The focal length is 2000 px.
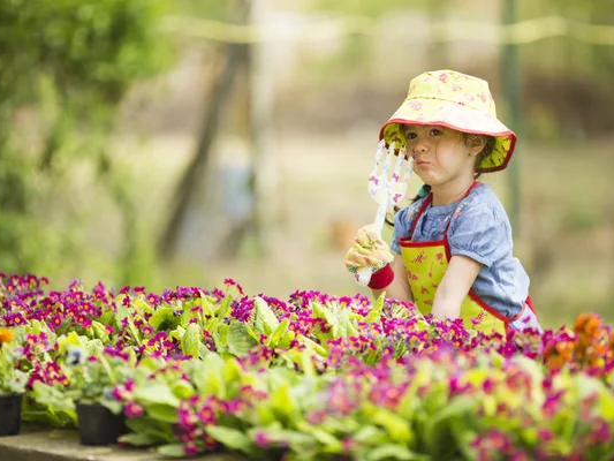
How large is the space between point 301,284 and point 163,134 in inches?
66.9

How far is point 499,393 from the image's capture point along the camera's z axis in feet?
14.7

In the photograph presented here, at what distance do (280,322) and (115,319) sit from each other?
89cm

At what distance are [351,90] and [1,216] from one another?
446cm

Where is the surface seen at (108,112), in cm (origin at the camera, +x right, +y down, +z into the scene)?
(-143, -85, 1447)

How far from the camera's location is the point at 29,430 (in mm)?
5882

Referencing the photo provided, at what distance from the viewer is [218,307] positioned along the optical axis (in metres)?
7.31

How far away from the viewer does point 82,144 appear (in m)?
14.5

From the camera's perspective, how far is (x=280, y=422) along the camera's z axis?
4909 millimetres

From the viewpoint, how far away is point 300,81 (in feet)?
56.4

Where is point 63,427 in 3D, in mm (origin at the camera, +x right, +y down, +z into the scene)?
(-713, 576, 5872)

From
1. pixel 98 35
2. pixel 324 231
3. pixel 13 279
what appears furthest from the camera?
pixel 324 231

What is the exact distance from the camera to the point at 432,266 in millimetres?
7129

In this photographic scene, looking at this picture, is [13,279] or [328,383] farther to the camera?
[13,279]

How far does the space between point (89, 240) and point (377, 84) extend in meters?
3.60

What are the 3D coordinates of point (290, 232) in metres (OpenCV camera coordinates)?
(-0.13, 0.01, 16.73)

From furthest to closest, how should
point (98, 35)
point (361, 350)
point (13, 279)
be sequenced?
point (98, 35) → point (13, 279) → point (361, 350)

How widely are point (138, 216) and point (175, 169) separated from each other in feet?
4.39

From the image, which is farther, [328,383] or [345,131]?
[345,131]

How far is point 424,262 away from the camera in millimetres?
7162

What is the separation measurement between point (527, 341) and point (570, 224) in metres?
12.6

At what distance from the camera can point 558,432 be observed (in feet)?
14.4

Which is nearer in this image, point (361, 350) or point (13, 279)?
point (361, 350)
